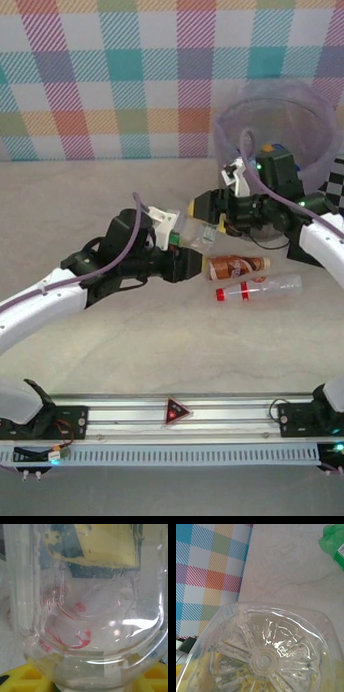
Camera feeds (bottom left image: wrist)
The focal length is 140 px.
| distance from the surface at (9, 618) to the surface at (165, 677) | 11.0 in. |
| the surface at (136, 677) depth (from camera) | 2.4 in. |
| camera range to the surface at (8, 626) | 10.6 in. |
